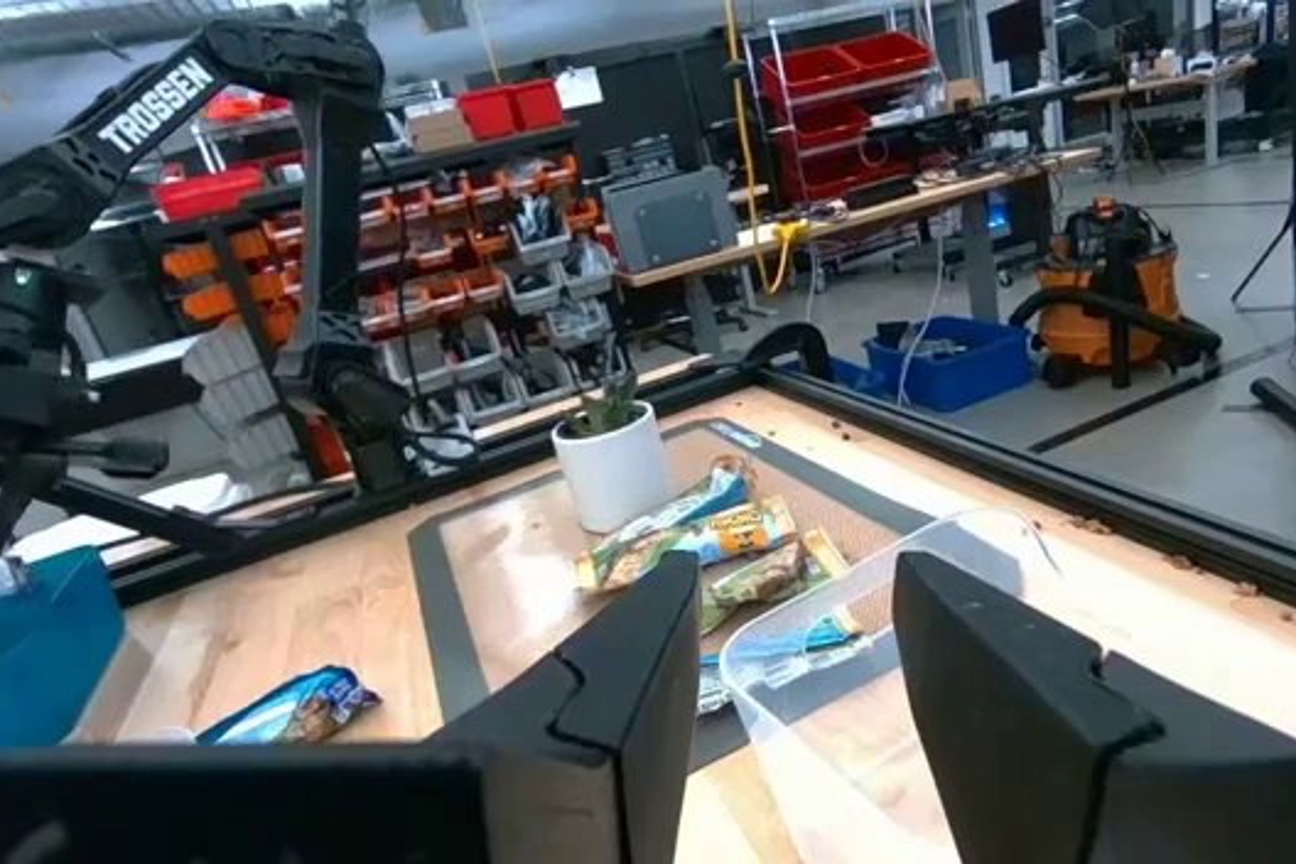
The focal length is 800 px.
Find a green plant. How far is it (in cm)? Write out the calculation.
Pixel: (607, 413)
Edge pixels: (571, 426), (634, 394)
Size in the image = √((634 - 571)² + (426 - 394)²) = 71 px
Real size ≈ 5.2 cm
Distance from the camera = focal length · real size / size in the image = 800 · 5.2 / 71 = 58.6 cm
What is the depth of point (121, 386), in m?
3.57
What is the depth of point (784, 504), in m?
0.54
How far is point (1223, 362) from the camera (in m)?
2.65
